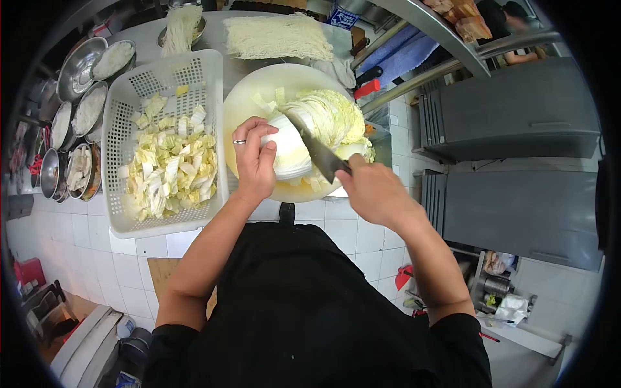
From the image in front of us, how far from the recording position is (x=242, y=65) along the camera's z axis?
0.463 metres

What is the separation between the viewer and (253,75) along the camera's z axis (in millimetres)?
397

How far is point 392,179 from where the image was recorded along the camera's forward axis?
259 mm

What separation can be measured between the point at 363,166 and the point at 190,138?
0.436 m

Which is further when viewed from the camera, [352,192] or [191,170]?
[191,170]

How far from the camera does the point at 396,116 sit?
155.9cm

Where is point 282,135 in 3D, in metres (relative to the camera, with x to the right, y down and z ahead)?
(-0.042, -0.118, 0.319)

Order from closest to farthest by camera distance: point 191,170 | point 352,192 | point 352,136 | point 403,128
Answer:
1. point 352,192
2. point 191,170
3. point 352,136
4. point 403,128

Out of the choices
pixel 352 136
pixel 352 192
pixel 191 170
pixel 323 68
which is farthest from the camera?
pixel 323 68

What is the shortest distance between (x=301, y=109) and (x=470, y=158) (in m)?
2.194

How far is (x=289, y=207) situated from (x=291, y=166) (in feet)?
3.210

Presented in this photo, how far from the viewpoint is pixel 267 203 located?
124.9cm

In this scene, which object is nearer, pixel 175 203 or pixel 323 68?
pixel 175 203

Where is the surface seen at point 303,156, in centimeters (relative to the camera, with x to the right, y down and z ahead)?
(-0.6, -8.7, 34.5)

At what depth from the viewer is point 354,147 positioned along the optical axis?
477mm

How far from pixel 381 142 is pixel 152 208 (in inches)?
39.52

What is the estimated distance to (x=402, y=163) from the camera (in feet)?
5.277

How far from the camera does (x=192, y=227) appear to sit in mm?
371

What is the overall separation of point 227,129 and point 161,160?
0.198 metres

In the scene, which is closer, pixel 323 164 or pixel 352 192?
pixel 352 192

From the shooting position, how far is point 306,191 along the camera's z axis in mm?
460

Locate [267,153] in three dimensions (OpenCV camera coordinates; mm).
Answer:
(-62, -81, 300)

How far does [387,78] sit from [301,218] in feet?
3.432
